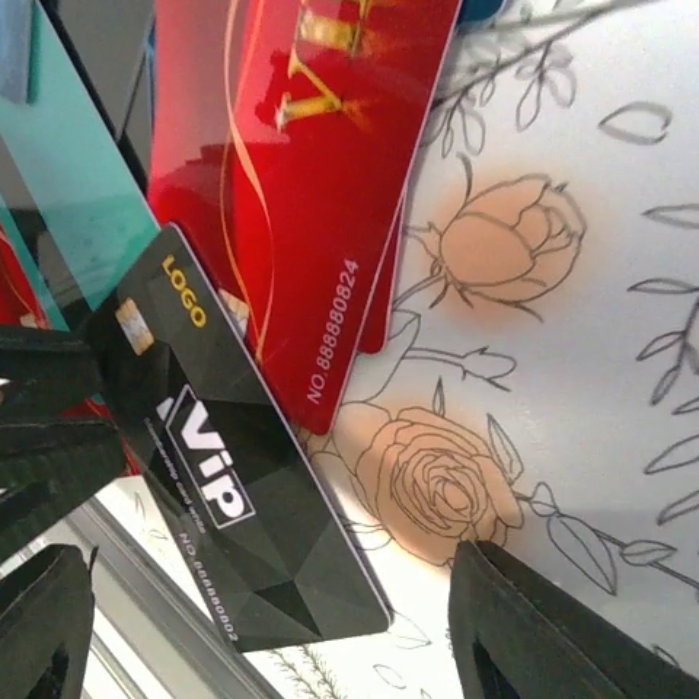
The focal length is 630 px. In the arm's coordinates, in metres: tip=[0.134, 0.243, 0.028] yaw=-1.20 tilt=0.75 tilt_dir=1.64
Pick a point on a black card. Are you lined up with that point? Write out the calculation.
Black card: pixel (257, 497)
Where the gripper would land if it went straight down: (360, 523)
Offset right in the picture ≈ -0.024 m
Offset up in the picture ≈ -0.002 m
Picture right, in the arm's axes = (cos(yaw), sin(yaw)) = (cos(-1.20), sin(-1.20)) = (0.362, -0.932)
Picture up, in the arm's axes = (-sin(yaw), cos(yaw)) = (0.932, 0.362)
Move = offset right × picture right + offset up × picture up = -0.024 × (0.362, -0.932) + (-0.002) × (0.932, 0.362) = (-0.011, 0.022) m
New position = tip + move = (0.134, 0.243) + (-0.011, 0.022) = (0.123, 0.265) m
Length of the move = √((-0.011)² + 0.022²) = 0.025 m
Lined up (within 0.02 m)? 0.025 ≥ 0.02, so no
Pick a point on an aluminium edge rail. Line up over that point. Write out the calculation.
Aluminium edge rail: pixel (141, 584)
Where the gripper would land if it went straight down: (360, 523)
Offset right in the picture ≈ -0.071 m
Offset up in the picture ≈ -0.045 m
Picture right, in the arm's axes = (cos(yaw), sin(yaw)) = (cos(-1.20), sin(-1.20)) = (0.362, -0.932)
Picture up, in the arm's axes = (-sin(yaw), cos(yaw)) = (0.932, 0.362)
Move = offset right × picture right + offset up × picture up = -0.071 × (0.362, -0.932) + (-0.045) × (0.932, 0.362) = (-0.068, 0.050) m
New position = tip + move = (0.134, 0.243) + (-0.068, 0.050) = (0.066, 0.293) m
Length of the move = √((-0.068)² + 0.050²) = 0.084 m
Already lined up (within 0.02 m)? 0.084 ≥ 0.02, so no
